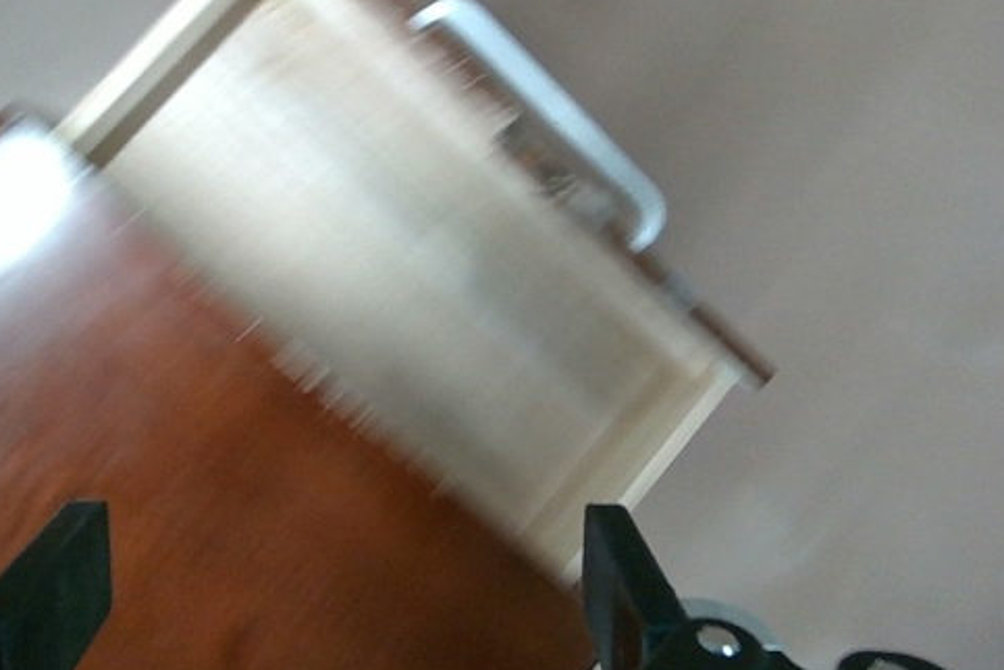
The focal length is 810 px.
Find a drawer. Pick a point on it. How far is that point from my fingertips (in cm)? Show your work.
Where the fingertips would meet: pixel (348, 524), depth: about 16.4 cm
Drawer: pixel (316, 152), depth: about 40.9 cm
Ahead = object depth - fingertip depth = 40.9 - 16.4 = 24.5 cm
Right of the fingertips: about -3.1 cm
Down from the fingertips: about -9.6 cm
Total distance = sqrt(ahead^2 + right^2 + down^2) = sqrt(24.5^2 + (-3.1)^2 + (-9.6)^2) = 26.5 cm
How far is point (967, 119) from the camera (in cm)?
61.7
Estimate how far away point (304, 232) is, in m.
0.41
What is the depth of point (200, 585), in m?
0.32
